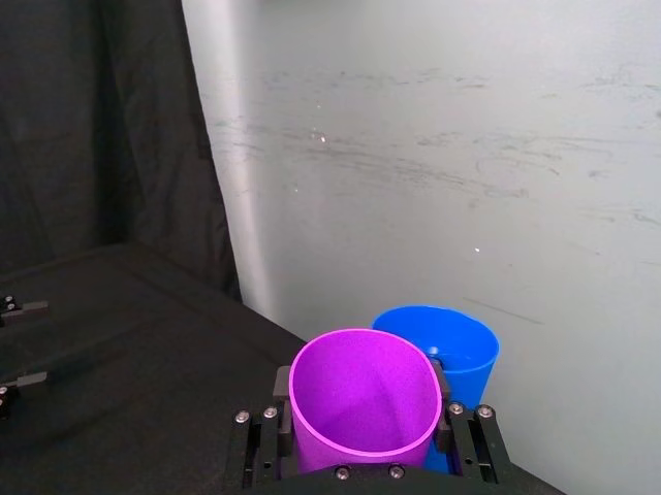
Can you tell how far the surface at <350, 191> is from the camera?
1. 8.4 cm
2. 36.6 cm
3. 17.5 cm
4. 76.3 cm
4.

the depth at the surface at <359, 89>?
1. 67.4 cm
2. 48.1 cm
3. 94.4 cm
1.

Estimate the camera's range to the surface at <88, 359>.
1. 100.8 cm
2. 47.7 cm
2.

